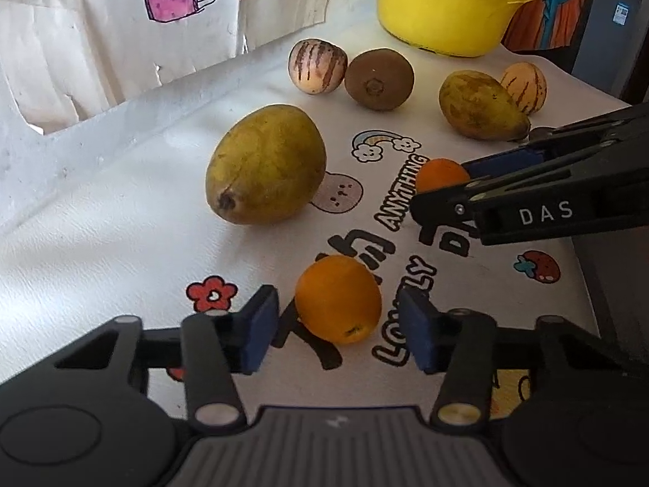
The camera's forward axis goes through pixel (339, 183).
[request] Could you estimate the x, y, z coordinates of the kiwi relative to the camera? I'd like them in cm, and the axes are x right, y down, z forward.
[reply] 3.2, -8.7, 30.9
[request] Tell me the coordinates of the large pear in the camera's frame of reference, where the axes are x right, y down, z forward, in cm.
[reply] -3.2, -0.8, 17.9
